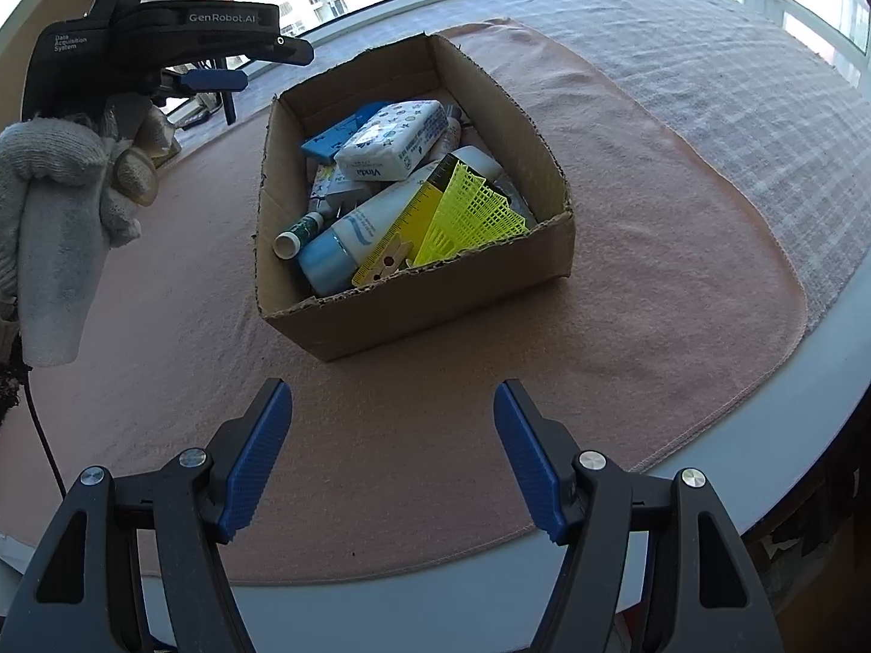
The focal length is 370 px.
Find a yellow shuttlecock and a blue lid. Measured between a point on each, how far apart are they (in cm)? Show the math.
Yellow shuttlecock: at (474, 216), depth ≈ 16.7 cm
Blue lid: at (323, 259), depth ≈ 21.8 cm
Difference in the image plane ≈ 8.0 cm
Depth difference = 21.8 - 16.7 = 5.1 cm
Straight-line distance = sqrt(difference in the image plane^2 + depth difference^2) = sqrt(8.0^2 + 5.1^2) = 9.5 cm
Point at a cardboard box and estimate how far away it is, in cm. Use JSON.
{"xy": [420, 67], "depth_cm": 31.8}
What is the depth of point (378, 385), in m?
0.21
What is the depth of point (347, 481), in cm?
18.6
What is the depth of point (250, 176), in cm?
37.2
